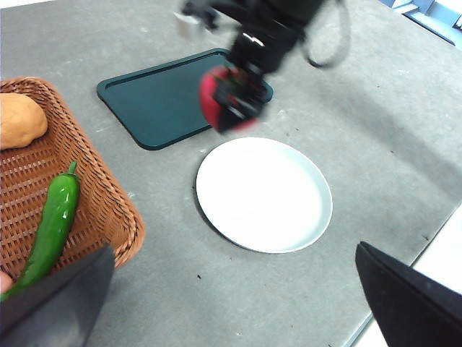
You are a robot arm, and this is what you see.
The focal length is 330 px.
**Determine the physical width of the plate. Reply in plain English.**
Side to side, the width of the plate is about 18.8 centimeters.

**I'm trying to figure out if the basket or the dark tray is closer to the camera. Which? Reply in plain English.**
Between the dark tray and the basket, the nearer to the camera turns out to be the basket.

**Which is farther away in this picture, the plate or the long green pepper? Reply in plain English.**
Measured from the camera, the farther of the plate and the long green pepper is the plate.

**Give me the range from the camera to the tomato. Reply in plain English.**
The picture puts the tomato at a depth of 41.4 centimeters.

